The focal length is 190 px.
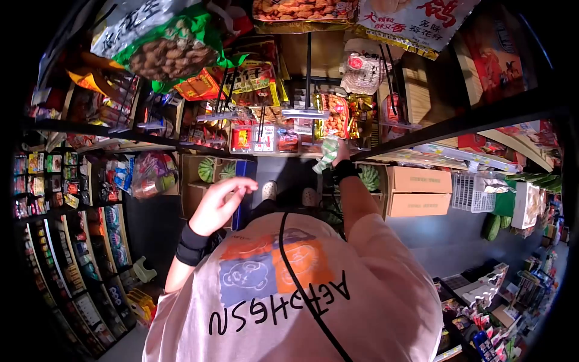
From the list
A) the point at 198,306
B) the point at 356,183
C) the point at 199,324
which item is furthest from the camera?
the point at 356,183

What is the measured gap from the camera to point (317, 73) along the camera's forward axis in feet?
2.139

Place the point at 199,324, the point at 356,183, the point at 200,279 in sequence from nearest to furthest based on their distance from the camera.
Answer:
the point at 199,324
the point at 200,279
the point at 356,183

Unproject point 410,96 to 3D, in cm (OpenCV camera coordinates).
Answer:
(32.5, -25.1, 40.4)

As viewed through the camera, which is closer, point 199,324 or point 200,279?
point 199,324

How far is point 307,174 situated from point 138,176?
1.216 m

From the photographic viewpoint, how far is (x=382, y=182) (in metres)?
1.205

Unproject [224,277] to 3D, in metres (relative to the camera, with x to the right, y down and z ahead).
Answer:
(-0.099, 0.130, 0.227)

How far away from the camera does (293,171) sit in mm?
1421

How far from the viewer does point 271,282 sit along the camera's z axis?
0.212 metres

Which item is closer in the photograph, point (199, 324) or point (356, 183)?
point (199, 324)

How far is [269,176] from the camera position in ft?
4.640

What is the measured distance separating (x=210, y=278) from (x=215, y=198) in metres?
0.130

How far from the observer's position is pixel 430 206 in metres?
1.066

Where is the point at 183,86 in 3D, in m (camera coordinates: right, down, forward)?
(-0.360, -0.320, 0.459)

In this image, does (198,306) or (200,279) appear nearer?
(198,306)

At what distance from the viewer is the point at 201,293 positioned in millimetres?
201

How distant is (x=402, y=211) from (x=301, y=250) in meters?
1.097

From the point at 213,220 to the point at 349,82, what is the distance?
55.7cm

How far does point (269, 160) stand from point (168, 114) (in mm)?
852

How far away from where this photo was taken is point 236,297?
198 mm

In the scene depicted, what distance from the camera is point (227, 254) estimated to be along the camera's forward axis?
10.73 inches

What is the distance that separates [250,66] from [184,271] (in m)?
0.462
